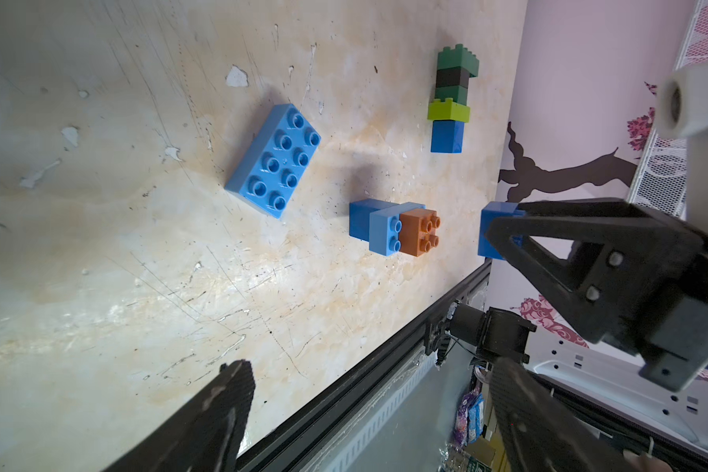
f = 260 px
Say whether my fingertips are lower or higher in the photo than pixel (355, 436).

higher

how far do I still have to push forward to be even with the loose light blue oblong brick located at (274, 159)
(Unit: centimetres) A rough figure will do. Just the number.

10

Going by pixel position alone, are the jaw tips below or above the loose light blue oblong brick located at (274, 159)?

below

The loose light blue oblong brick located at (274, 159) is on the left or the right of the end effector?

left

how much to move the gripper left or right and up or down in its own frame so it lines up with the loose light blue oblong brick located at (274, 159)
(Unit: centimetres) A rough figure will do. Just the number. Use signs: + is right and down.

-6, -5

